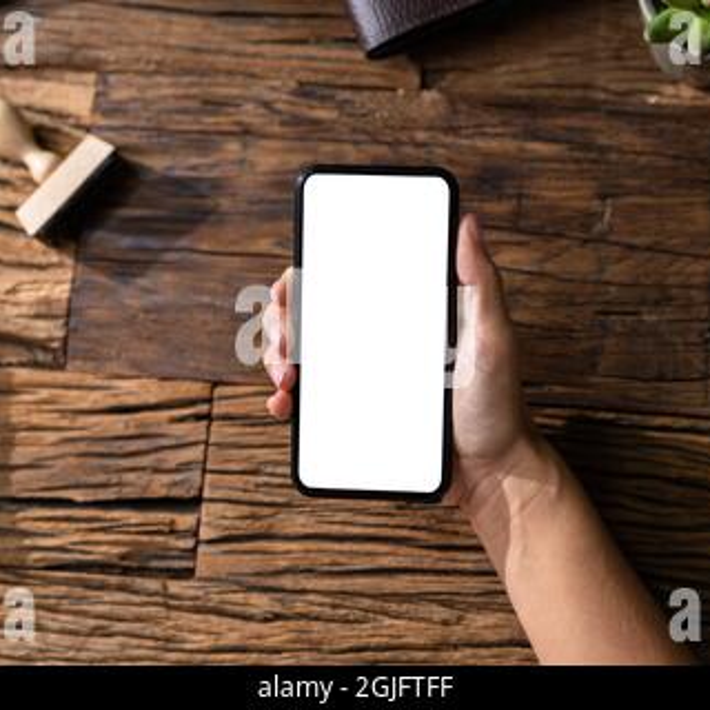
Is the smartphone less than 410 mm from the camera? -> no
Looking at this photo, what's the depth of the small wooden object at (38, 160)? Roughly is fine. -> 748 mm
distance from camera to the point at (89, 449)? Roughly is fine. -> 756 mm
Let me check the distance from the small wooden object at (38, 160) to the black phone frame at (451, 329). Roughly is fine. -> 219 mm
